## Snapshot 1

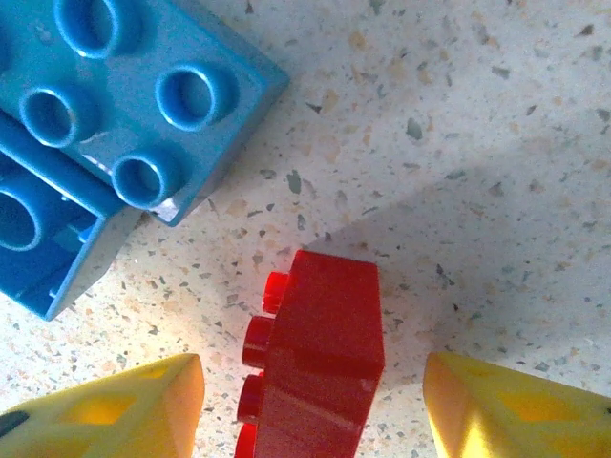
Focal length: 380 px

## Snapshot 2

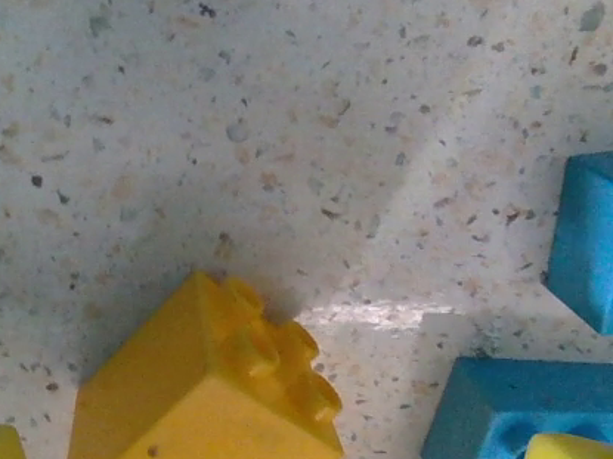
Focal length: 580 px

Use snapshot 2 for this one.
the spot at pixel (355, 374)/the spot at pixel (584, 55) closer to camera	The spot at pixel (584, 55)
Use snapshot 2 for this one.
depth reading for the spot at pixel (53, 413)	118mm
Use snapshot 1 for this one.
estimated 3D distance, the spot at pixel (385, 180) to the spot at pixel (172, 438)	68mm
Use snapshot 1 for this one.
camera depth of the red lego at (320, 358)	61mm
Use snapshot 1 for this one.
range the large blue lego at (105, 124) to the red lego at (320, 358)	51mm
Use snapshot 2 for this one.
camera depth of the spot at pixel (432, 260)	123mm
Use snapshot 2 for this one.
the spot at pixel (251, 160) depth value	105mm
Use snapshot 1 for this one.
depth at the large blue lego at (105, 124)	59mm
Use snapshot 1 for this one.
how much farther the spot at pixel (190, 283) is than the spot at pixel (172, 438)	21mm
